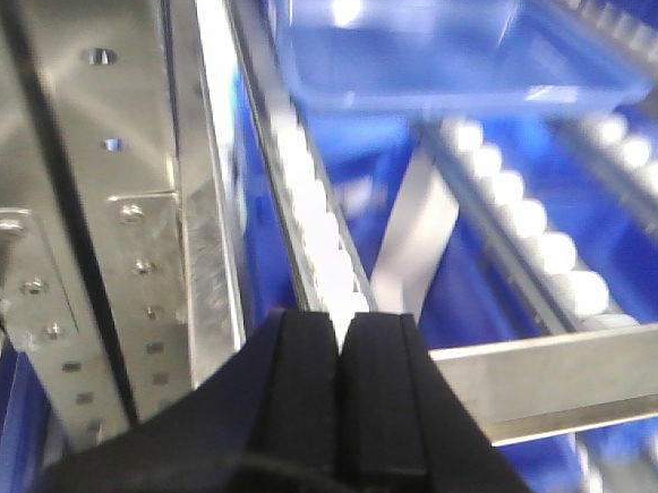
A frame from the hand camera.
> I want to know how far the point at (75, 149) is from the camera. I need it in cm.
27.2 centimetres
> I want to know how far the point at (522, 373) is from the camera. I need it in cm.
29.0 centimetres
> I want to know how far the point at (182, 93) is from the camera. I need it in cm.
41.1 centimetres
> I want to know how far the point at (266, 365) is from the camera. I need it in cm.
9.1 centimetres
